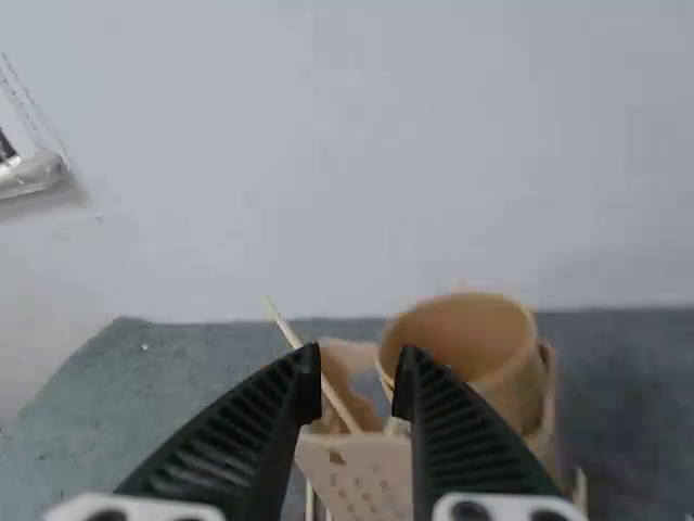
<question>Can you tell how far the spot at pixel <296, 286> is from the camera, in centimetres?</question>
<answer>Its depth is about 58.7 cm.</answer>
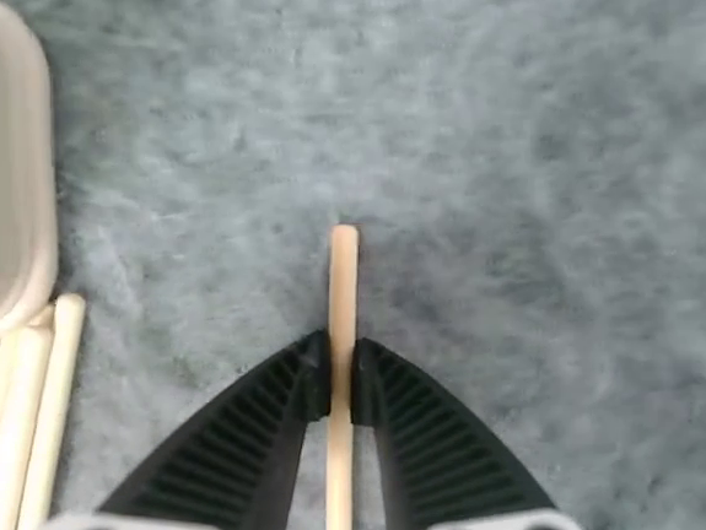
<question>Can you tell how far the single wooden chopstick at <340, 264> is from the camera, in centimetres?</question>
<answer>Its depth is about 12.1 cm.</answer>
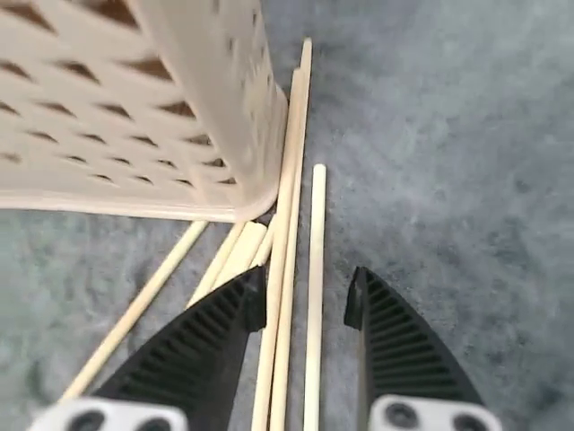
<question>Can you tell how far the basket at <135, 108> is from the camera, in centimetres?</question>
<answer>Its depth is about 10.2 cm.</answer>
